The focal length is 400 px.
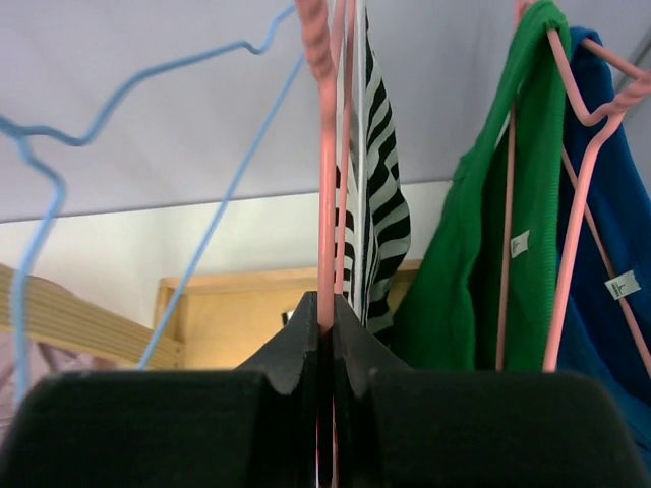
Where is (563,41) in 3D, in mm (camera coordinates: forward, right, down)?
(205, 122, -108)

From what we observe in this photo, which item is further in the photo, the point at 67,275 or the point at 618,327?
the point at 67,275

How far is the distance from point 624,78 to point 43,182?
2.763 feet

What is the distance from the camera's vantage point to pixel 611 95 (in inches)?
8.35

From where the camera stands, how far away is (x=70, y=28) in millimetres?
394

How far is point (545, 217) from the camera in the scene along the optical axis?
0.665 feet

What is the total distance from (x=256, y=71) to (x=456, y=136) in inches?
11.76

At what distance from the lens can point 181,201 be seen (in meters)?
0.72

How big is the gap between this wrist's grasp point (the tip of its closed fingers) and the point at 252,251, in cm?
53.8

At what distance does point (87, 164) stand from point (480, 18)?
22.35 inches

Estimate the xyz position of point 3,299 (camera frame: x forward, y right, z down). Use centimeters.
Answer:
(30.6, -25.4, 4.0)

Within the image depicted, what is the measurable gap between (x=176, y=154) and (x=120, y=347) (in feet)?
0.95

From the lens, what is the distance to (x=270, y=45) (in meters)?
0.42

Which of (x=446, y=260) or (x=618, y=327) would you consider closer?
(x=618, y=327)

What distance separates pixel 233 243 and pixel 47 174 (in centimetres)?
29.4

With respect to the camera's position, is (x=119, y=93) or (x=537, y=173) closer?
(x=537, y=173)

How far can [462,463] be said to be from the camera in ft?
0.10

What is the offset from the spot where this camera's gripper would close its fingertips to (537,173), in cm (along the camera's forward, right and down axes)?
(7.0, 11.7, -6.1)

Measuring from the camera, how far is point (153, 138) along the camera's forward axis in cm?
55.4

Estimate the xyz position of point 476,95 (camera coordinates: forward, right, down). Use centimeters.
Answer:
(50.5, 18.7, -19.6)

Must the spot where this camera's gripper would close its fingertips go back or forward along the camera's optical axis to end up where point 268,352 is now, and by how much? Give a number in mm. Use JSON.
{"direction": "back", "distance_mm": 60}

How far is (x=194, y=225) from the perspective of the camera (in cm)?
70.6

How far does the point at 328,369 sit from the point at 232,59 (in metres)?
0.43

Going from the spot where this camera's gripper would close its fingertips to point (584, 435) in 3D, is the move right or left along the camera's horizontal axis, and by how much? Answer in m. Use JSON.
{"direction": "right", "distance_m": 0.021}

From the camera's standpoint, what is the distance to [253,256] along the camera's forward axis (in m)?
0.67

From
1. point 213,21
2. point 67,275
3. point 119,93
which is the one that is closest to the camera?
point 213,21

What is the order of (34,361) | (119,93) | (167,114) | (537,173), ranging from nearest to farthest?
(537,173)
(119,93)
(167,114)
(34,361)
